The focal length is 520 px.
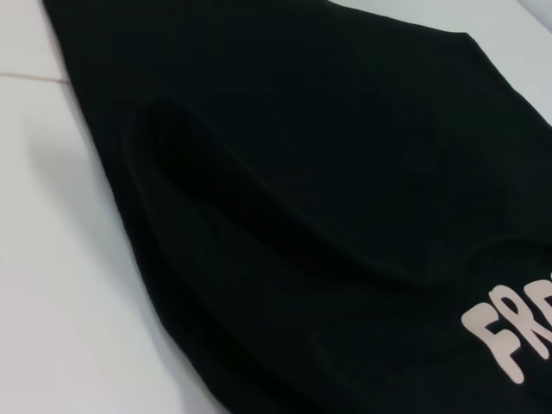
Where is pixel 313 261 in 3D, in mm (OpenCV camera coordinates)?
(22, 27, 273)

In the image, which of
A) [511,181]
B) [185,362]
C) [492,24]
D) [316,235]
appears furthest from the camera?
[492,24]

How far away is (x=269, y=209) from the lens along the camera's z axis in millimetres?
266

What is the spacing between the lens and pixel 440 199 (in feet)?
1.241

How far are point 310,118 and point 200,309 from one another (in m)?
0.196

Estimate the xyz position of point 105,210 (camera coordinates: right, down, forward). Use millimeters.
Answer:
(-78, 0, 251)

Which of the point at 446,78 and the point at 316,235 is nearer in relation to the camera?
the point at 316,235

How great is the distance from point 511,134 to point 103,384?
0.453 metres

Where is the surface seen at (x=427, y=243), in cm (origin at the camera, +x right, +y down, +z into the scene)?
(9.9, 2.1, 33.3)

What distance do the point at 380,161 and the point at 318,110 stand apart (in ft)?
0.196

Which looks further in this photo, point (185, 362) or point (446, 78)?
point (446, 78)

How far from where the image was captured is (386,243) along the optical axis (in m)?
0.317

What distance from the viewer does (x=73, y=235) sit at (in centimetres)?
23.4

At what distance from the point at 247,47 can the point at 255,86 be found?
4.6cm

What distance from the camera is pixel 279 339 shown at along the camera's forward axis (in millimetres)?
226

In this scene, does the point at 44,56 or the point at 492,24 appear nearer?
the point at 44,56

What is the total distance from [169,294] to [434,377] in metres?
0.136

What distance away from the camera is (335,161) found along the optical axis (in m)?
0.357

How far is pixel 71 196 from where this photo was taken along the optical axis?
0.812 feet

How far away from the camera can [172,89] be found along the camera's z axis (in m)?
0.331

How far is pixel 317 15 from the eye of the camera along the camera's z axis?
1.619 feet

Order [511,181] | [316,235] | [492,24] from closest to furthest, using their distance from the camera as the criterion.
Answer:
[316,235]
[511,181]
[492,24]

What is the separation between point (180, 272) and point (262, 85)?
0.193 meters
